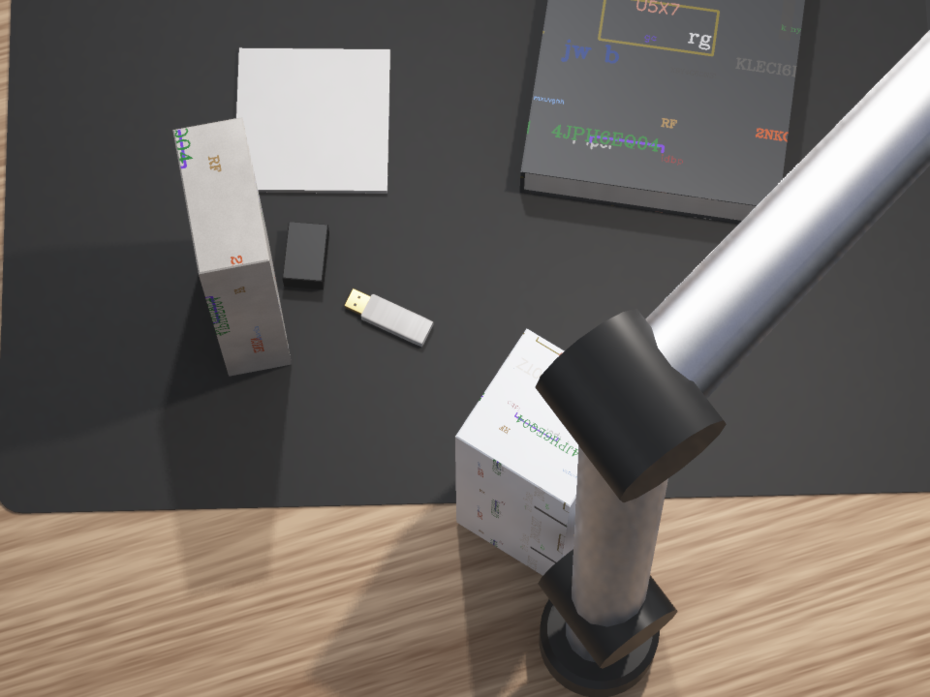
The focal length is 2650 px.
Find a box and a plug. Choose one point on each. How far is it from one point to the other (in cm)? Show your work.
Box: pixel (518, 464), depth ≈ 137.6 cm
Plug: pixel (389, 317), depth ≈ 159.2 cm
Offset across the image ≈ 10.8 cm
Depth offset = 159.2 - 137.6 = 21.6 cm
Straight-line distance = √(offset across the image² + depth offset²) = √(10.8² + 21.6²) = 24.1 cm
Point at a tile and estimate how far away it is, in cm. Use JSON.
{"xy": [316, 118], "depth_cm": 163.3}
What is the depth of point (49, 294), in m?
1.604
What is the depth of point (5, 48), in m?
1.655
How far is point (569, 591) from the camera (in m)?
1.410
